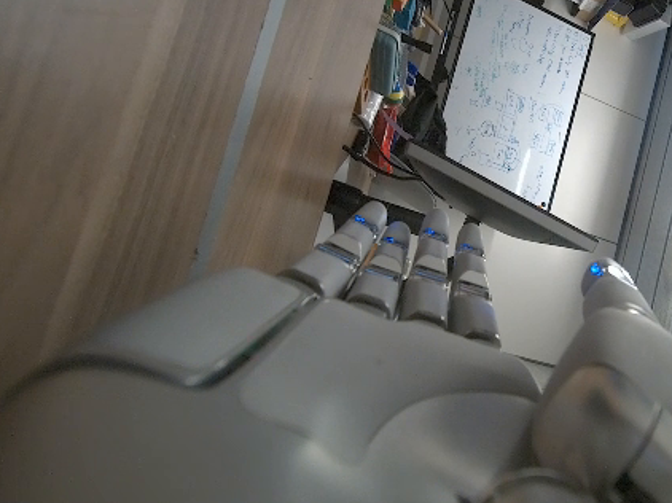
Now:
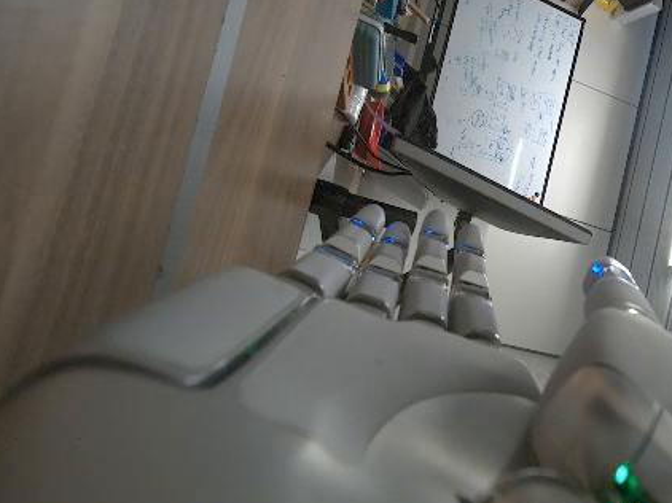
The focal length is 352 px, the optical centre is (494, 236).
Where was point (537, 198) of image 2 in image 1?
[543, 207]
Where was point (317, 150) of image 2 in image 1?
[334, 152]
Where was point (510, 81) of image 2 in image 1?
[519, 93]
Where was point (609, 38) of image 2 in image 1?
[618, 53]
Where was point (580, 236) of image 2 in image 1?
[585, 243]
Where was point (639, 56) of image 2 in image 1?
[647, 71]
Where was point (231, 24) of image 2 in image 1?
[269, 30]
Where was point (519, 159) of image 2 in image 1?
[527, 169]
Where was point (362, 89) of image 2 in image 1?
[377, 96]
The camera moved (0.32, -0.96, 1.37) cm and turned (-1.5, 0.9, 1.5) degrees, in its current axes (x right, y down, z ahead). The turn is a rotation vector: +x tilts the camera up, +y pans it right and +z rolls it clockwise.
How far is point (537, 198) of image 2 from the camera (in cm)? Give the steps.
Same point in image 1: (543, 207)
Lens distortion: small
With the camera's turn undone = (543, 207) rotated by (1.5, -0.9, -1.5) degrees = (537, 197)
Parallax in y = 197 - 198 = -1 px, too small to triangulate
Depth by eye: about 214.6 cm
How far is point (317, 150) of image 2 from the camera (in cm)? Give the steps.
Same point in image 1: (334, 152)
Lens distortion: small, but non-square pixels can throw off triangulation
Depth by eye: about 44.1 cm
